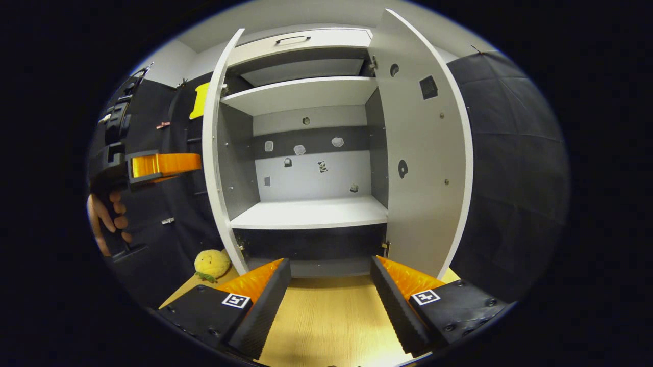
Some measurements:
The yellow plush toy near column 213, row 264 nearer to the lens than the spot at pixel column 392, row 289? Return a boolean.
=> False
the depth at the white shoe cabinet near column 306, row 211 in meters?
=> 0.512 meters
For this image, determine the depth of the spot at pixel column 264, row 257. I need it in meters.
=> 0.529 meters
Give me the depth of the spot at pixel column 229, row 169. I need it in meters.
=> 0.457 meters
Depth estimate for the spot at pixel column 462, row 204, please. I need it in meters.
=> 0.137 meters
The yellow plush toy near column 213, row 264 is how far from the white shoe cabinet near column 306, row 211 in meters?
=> 0.481 meters
